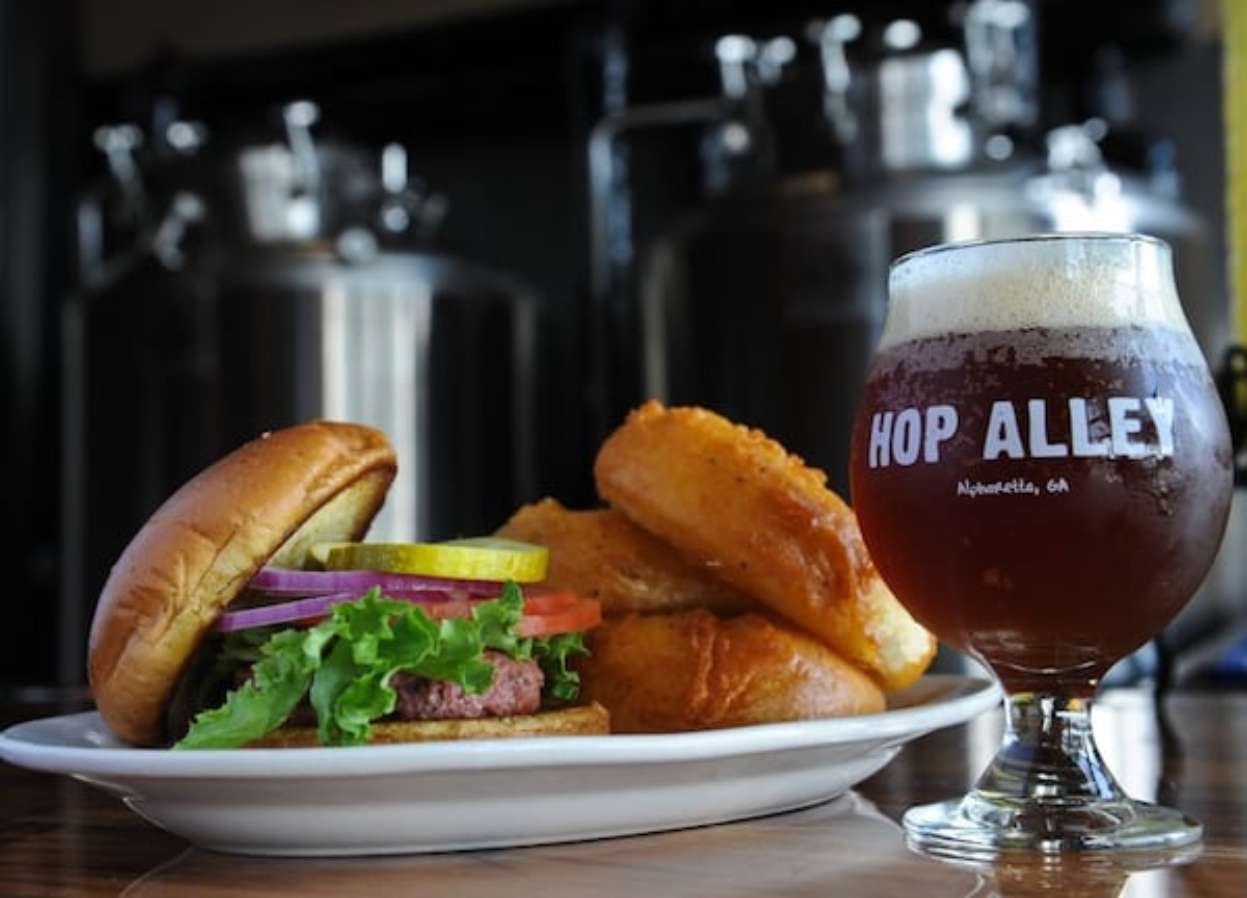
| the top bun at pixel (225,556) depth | 729 mm |
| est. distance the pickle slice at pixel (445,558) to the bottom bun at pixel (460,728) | 53 mm |
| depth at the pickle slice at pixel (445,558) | 731 mm |
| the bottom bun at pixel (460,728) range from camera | 702 mm |
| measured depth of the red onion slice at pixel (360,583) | 724 mm |
